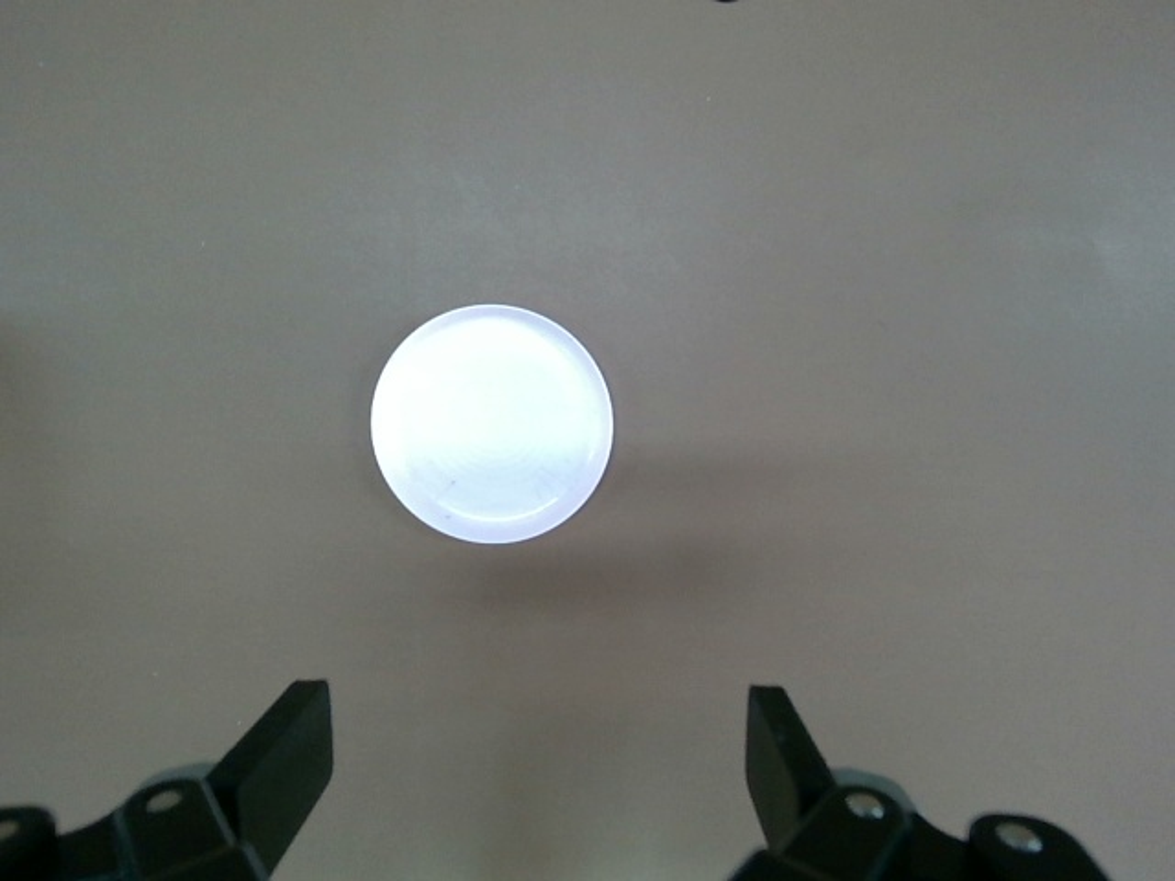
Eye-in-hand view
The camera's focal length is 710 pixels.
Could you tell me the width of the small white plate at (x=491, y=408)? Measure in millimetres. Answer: Approximately 186 millimetres.
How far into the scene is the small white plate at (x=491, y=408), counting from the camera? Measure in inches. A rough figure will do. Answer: Approximately 22 inches.
